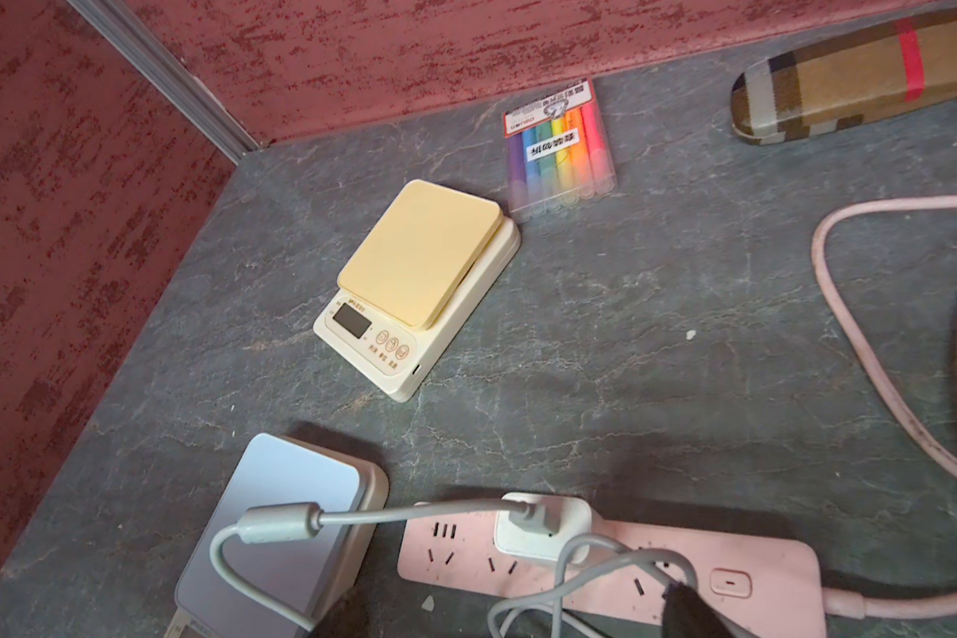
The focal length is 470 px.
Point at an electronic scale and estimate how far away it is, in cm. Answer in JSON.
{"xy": [418, 275], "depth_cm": 40.0}
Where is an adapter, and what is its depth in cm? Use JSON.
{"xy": [530, 538], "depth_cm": 21.5}
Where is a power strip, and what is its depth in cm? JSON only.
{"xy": [754, 573], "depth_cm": 22.6}
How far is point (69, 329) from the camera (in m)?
0.57
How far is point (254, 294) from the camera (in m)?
0.54
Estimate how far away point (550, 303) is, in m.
0.38
